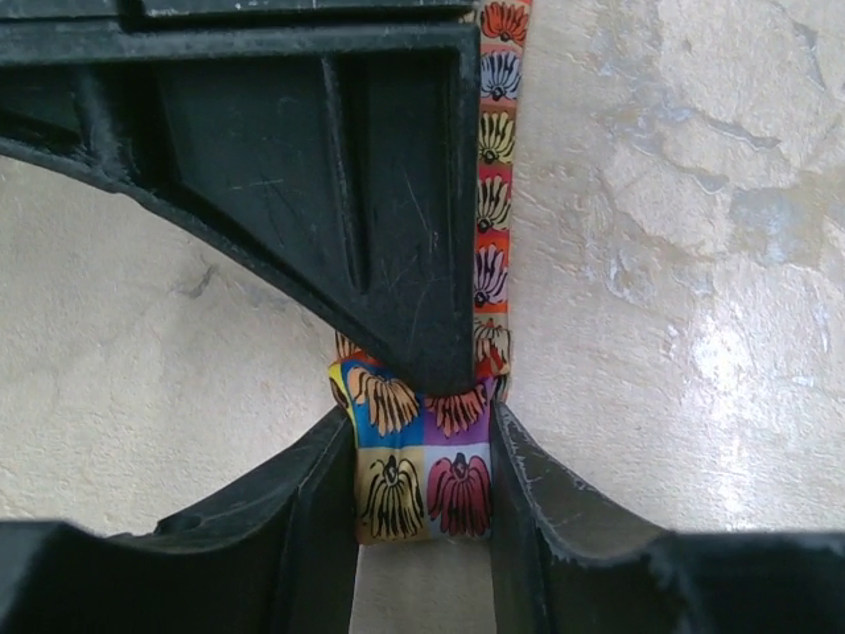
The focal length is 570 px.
Give me the fingertip distance to the long multicoloured floral fabric necktie. A rough figure will do. Say it as you would aloud.
Seventeen millimetres.

